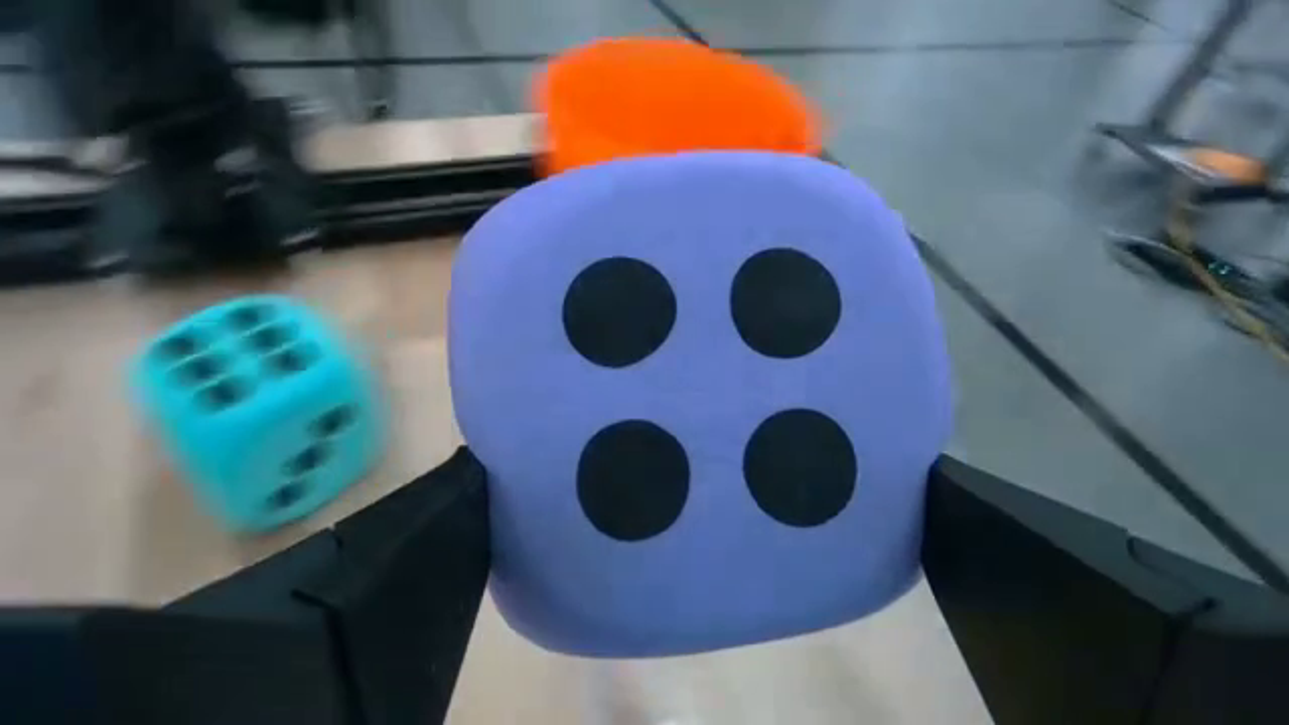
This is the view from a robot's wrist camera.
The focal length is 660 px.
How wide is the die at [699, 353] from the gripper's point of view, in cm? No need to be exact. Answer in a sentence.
The span of the die at [699, 353] from edge to edge is 7 cm.
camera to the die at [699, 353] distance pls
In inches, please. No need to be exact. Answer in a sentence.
The die at [699, 353] sits 4 in from the camera.
